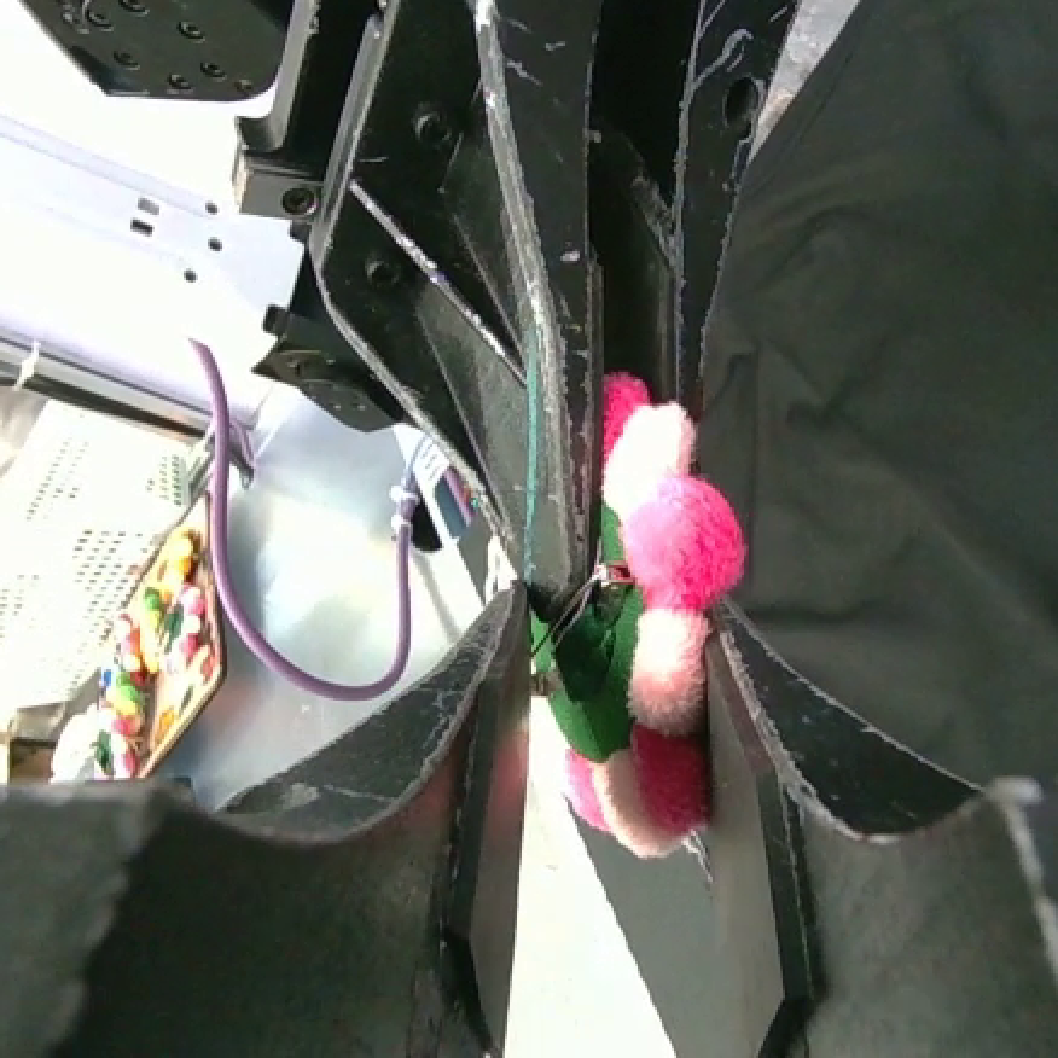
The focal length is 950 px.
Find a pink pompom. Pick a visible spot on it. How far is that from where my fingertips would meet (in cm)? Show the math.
Where the fingertips would meet: pixel (616, 612), depth ≈ 14.9 cm
Pink pompom: pixel (684, 539), depth ≈ 12.1 cm
Ahead = object depth − fingertip depth = 12.1 − 14.9 = -2.8 cm
Right of the fingertips ≈ 0.9 cm
Down from the fingertips ≈ -1.3 cm
Total distance = √(ahead² + right² + down²) = √((-2.8)² + 0.9² + (-1.3)²) = 3.2 cm
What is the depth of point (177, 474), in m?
0.871
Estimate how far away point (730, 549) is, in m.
0.122
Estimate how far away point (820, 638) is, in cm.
34.6
